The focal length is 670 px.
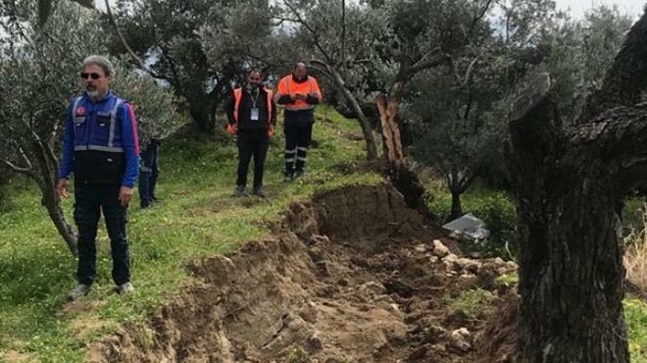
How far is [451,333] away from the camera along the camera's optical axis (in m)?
6.91

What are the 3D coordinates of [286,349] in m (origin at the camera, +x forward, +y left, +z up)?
(7.03, 0.38, -1.75)

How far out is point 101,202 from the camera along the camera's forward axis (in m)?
6.12

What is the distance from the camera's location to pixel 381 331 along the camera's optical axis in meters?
7.50

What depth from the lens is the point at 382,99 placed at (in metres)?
13.2

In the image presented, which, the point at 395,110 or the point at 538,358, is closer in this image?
the point at 538,358

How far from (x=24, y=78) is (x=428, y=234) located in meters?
7.51

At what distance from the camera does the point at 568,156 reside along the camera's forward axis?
169 inches

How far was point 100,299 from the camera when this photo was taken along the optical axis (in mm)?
6020

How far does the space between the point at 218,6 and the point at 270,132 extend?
662cm

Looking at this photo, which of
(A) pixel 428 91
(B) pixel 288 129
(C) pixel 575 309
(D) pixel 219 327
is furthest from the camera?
(A) pixel 428 91

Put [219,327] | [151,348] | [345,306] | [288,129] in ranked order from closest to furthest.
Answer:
1. [151,348]
2. [219,327]
3. [345,306]
4. [288,129]

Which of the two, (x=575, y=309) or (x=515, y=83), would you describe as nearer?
(x=575, y=309)

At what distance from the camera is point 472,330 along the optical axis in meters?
6.97

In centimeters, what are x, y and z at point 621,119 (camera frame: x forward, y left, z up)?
(418, -184, 39)

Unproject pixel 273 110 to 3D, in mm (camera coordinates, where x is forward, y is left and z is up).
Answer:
(11289, 845, 1189)

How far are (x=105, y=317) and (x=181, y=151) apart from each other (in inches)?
464

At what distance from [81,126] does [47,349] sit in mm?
1956

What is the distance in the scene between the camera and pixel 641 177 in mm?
4168

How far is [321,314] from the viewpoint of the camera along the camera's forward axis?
26.0ft

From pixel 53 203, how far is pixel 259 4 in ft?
26.9

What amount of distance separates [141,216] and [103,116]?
159 inches

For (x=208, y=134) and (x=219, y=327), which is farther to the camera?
(x=208, y=134)
